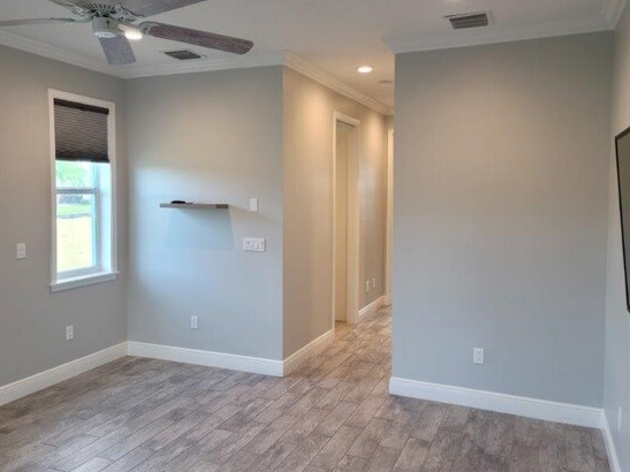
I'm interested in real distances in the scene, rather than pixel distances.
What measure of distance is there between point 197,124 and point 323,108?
121 centimetres

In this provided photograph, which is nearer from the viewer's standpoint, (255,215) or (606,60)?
(606,60)

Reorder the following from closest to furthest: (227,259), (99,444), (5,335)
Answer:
(99,444) < (5,335) < (227,259)

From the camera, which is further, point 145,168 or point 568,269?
point 145,168

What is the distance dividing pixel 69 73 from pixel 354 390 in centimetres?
343

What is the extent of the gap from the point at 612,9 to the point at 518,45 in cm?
60

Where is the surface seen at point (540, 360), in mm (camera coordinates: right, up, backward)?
(1532, -847, -3580)

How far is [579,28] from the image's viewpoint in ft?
10.9

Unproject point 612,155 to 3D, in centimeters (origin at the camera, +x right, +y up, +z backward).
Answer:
(185, 50, -326)

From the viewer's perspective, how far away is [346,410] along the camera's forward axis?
3747mm

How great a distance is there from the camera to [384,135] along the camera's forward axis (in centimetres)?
675

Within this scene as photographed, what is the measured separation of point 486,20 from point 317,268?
8.57ft

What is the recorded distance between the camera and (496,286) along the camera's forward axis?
3.67 meters

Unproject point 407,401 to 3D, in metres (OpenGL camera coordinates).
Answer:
(0.68, -1.22, -3.90)

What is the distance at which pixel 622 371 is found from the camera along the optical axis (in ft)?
8.97

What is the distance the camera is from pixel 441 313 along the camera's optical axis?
12.6 feet

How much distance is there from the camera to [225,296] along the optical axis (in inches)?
178

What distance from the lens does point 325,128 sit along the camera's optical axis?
500 centimetres

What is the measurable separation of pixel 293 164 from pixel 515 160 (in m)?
1.77

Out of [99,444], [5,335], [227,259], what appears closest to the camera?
[99,444]

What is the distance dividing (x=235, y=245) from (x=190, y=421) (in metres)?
1.49

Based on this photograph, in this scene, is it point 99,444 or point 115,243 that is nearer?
point 99,444

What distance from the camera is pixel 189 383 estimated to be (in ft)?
13.8
